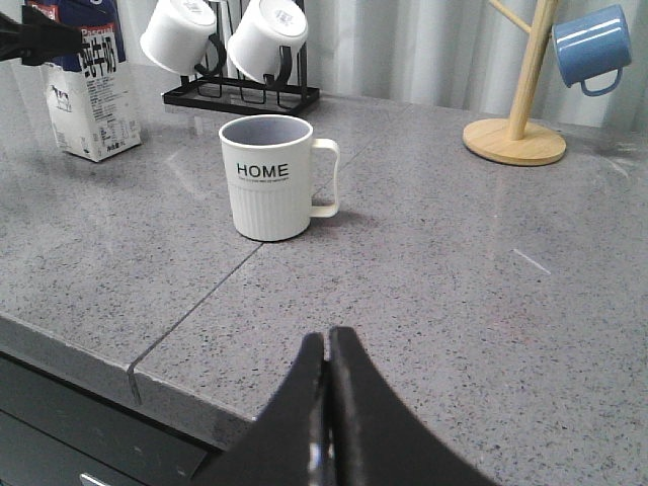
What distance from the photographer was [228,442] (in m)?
0.322

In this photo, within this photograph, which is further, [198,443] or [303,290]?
[303,290]

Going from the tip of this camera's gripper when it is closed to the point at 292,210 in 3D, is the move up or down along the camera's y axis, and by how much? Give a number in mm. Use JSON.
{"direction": "up", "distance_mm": 51}

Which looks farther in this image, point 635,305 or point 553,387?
point 635,305

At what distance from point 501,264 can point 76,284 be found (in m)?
0.359

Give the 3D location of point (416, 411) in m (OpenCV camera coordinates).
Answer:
(0.058, 0.110, 0.305)

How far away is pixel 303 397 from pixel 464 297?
13.22 inches

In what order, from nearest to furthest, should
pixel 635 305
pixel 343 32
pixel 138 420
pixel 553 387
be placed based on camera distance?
pixel 553 387 → pixel 138 420 → pixel 635 305 → pixel 343 32

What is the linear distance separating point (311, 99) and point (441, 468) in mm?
781

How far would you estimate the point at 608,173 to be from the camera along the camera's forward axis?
59.0cm

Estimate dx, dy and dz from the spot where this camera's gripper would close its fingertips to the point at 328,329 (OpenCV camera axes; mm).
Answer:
(3, 40, 250)

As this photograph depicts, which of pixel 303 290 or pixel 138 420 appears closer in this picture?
pixel 138 420

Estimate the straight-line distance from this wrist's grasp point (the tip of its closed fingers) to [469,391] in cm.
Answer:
23.2

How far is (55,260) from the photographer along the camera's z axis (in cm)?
44.0

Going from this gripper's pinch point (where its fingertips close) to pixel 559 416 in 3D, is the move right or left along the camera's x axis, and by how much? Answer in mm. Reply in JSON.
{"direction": "right", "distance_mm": 140}

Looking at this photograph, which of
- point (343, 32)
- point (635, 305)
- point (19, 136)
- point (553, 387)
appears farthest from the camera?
point (343, 32)

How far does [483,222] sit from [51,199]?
451 mm

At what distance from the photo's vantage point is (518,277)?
0.418 metres

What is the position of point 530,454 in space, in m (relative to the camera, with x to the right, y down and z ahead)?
(0.117, 0.125, 0.282)

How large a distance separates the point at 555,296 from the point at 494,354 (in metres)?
0.092

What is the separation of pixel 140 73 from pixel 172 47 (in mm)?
282

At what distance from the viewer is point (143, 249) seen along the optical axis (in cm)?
45.6

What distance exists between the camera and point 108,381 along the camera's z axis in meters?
0.349

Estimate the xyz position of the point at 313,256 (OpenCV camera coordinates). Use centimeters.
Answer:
(-0.7, 2.3, 44.6)

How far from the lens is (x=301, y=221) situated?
465 mm

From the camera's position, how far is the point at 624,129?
2.413 ft

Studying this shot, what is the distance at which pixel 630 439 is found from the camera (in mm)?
288
